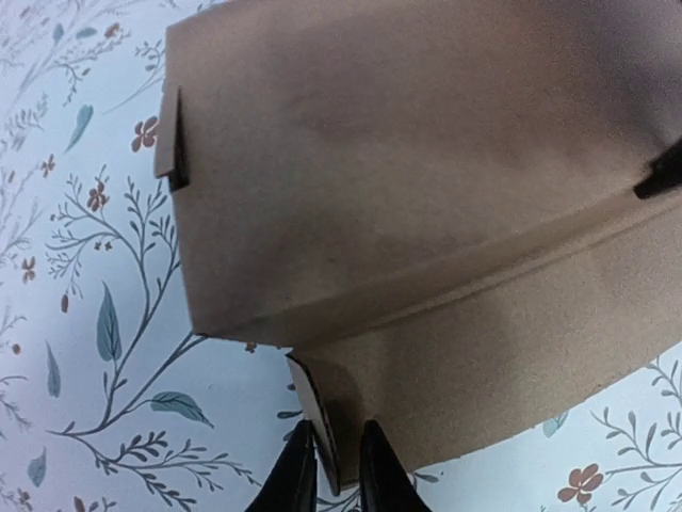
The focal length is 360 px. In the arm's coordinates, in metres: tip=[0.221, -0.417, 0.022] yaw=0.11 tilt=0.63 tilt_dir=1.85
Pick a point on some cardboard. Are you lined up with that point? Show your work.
Cardboard: pixel (403, 176)
Going straight down, the gripper lands at: (344, 423)
Error right in the picture: about 0.016 m
Error up in the picture: about 0.059 m
Picture right, in the arm's axes = (cos(yaw), sin(yaw)) = (cos(0.11), sin(0.11)) = (0.994, 0.110)
Picture up, in the arm's axes = (-sin(yaw), cos(yaw)) = (-0.110, 0.994)
Move = error right * picture right + error up * picture up = 0.016 * (0.994, 0.110) + 0.059 * (-0.110, 0.994) = (0.009, 0.060) m
Goal = tip + move = (0.221, -0.417) + (0.009, 0.060) = (0.230, -0.357) m
Distance to move = sqrt(0.009^2 + 0.060^2) = 0.061 m
Lined up (within 0.02 m)? 0.061 >= 0.02, so no
